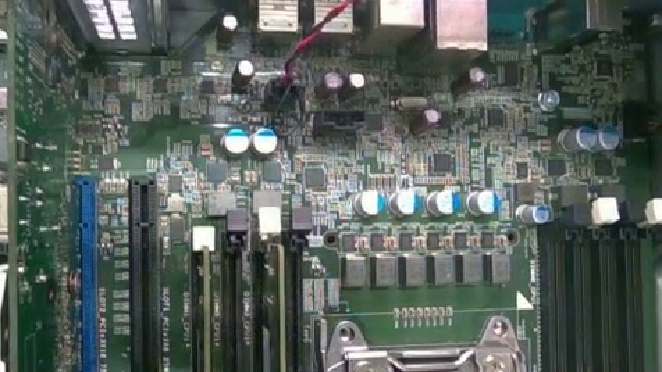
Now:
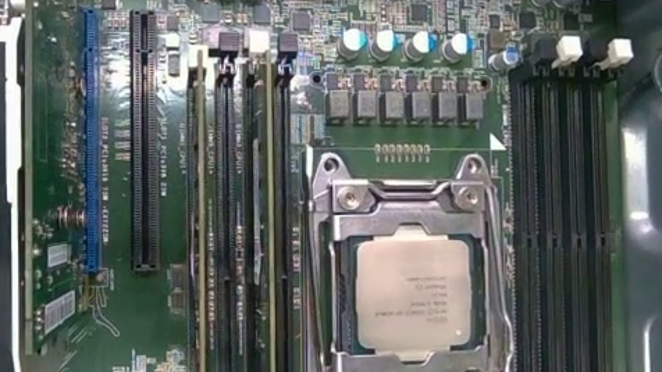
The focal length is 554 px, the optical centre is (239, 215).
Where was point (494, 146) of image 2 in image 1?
[521, 305]
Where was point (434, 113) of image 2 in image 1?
[458, 276]
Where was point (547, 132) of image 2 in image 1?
[578, 293]
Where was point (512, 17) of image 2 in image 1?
[541, 164]
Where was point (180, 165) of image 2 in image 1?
[183, 338]
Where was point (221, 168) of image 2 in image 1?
[229, 342]
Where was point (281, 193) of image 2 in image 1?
[293, 370]
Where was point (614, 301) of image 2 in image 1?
out of view
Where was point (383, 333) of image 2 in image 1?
out of view
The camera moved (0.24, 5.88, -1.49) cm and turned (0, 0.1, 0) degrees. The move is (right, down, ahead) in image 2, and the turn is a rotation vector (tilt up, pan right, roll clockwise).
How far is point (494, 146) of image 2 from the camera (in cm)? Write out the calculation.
Same point in image 1: (521, 305)
Lens distortion: small
With the camera's turn undone = (521, 305) rotated by (0, -0.1, 0) degrees = (520, 305)
Parallax in y = 305 - 146 = 159 px
Pixels from centre = 305 - 215 = 90 px
Depth = (focal length * move down - pixels from centre * move ahead) / parallax = (554 * 5.88 - 90 * (-1.49)) / 159 = (3257.52 - (-134.1)) / 159 = 3391.62 / 159 = 21.3 cm
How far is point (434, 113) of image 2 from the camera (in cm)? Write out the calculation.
Same point in image 1: (458, 276)
Lens distortion: small
With the camera's turn undone = (458, 276) rotated by (0, -0.1, 0) degrees = (457, 276)
Parallax in y = 276 - 113 = 163 px
Pixels from centre = 276 - 215 = 61 px
Depth = (focal length * move down - pixels from centre * move ahead) / parallax = (554 * 5.88 - 61 * (-1.49)) / 163 = (3257.52 - (-90.89)) / 163 = 3348.41 / 163 = 20.5 cm
